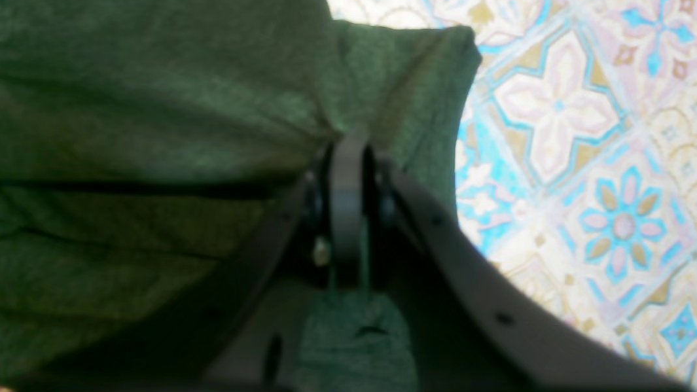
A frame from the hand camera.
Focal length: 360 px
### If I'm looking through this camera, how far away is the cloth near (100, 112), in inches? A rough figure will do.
6 inches, roughly.

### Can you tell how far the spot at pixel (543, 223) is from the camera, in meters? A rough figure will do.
Looks like 0.22 meters.

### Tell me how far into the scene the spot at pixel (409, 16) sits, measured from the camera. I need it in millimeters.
Roughly 194 millimeters.

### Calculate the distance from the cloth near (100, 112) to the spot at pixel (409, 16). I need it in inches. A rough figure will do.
approx 6 inches

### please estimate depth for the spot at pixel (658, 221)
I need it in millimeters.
That's 234 millimeters.

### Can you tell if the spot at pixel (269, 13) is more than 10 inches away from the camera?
No.

